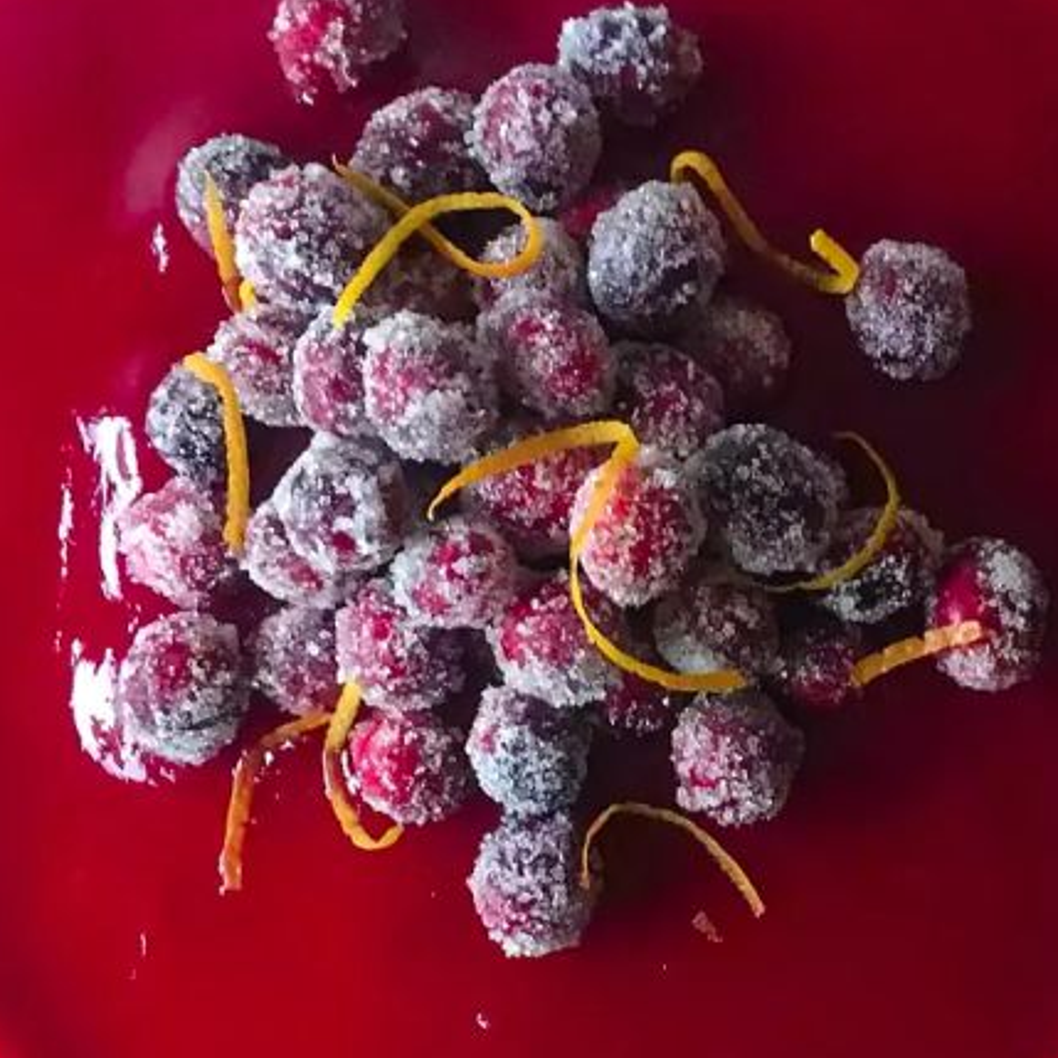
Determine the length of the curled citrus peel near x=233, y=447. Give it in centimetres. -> 2.4
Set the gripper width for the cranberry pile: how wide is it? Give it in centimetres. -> 11.7
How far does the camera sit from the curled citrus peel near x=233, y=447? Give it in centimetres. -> 42.4
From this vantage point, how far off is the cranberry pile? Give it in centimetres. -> 42.2
